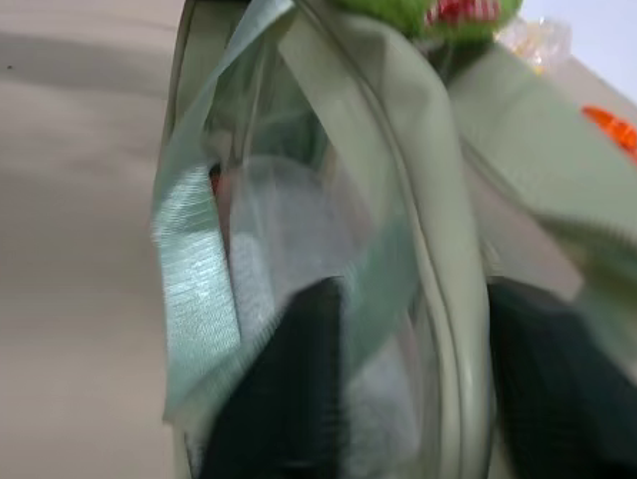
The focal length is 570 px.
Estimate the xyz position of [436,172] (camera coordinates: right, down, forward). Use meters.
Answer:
(0.022, -0.012, 0.102)

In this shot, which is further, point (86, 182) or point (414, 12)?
point (86, 182)

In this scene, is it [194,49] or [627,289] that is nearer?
[627,289]

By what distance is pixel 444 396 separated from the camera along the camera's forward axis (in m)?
0.076

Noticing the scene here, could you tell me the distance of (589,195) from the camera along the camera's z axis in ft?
0.360

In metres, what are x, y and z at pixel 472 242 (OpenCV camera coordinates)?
(0.026, 0.000, 0.093)

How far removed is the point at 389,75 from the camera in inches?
4.71

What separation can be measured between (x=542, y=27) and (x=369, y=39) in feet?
1.479

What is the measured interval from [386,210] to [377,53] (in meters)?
0.039

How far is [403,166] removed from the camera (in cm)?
10.7

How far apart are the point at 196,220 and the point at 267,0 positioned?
0.075 metres

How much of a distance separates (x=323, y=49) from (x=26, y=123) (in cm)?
25.3

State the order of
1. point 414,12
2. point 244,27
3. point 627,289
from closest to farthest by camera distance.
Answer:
point 627,289, point 414,12, point 244,27

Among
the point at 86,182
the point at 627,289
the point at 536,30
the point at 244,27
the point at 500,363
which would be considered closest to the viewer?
the point at 500,363

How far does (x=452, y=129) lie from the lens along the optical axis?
110mm

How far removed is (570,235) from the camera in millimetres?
108

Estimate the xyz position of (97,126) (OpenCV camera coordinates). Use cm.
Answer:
(-13.2, -6.8, 34.7)

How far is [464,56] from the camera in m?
0.144

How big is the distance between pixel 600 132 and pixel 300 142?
99 mm

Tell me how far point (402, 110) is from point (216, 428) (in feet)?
0.239

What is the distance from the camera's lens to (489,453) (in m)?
0.075

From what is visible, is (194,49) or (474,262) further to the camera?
(194,49)

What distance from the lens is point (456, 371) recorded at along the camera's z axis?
78 mm
